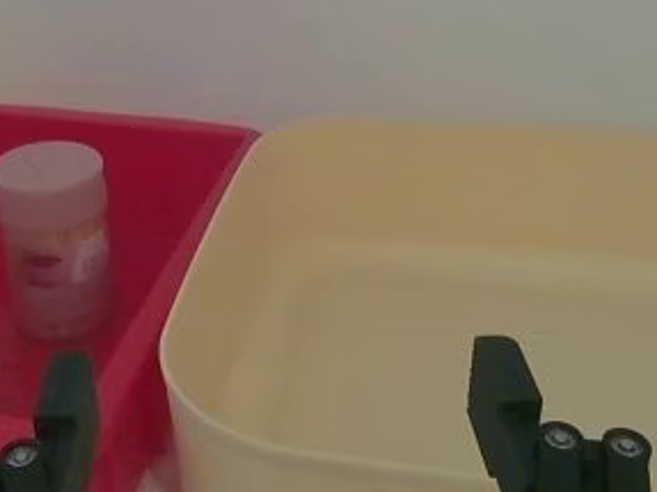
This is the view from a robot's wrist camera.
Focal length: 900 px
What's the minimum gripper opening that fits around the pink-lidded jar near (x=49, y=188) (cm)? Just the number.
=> 4.4
